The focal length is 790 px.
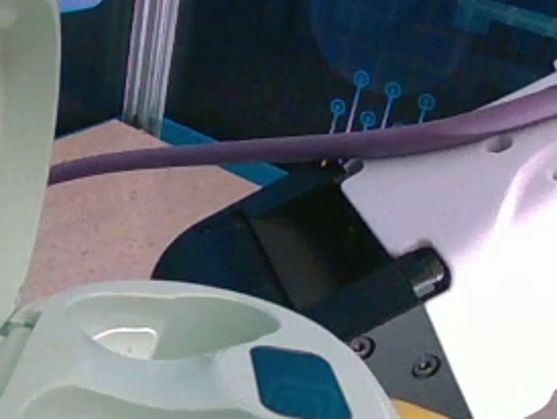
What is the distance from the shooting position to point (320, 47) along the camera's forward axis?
0.858m

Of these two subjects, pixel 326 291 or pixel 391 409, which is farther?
pixel 326 291

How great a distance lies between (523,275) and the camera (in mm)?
177

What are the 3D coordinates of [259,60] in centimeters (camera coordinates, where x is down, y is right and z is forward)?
(-17.2, -2.3, 90.4)

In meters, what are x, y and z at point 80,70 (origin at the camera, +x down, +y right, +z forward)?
(-0.162, -0.230, 0.893)

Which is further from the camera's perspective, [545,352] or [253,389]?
[545,352]

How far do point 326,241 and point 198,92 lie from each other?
791 millimetres

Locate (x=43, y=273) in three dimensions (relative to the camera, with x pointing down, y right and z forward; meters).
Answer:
(0.054, -0.197, 0.649)

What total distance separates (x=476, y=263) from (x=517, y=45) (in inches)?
24.65

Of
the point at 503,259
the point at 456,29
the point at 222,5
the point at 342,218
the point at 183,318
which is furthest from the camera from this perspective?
the point at 222,5

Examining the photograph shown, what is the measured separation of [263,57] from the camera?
90.0cm

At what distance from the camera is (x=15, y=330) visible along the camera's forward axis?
0.077 metres

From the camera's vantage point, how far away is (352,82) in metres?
0.852

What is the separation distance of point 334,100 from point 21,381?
32.26 inches

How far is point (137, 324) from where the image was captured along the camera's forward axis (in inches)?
3.53

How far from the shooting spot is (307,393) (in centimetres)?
7.2

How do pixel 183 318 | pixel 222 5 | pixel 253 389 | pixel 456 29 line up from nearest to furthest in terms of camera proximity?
pixel 253 389 < pixel 183 318 < pixel 456 29 < pixel 222 5

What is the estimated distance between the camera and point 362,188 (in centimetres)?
19.9

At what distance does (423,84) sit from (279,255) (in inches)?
25.35

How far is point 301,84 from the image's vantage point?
0.883m

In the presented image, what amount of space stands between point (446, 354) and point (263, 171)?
2.389ft

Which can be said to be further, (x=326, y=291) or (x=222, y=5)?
(x=222, y=5)

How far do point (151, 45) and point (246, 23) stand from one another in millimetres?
129
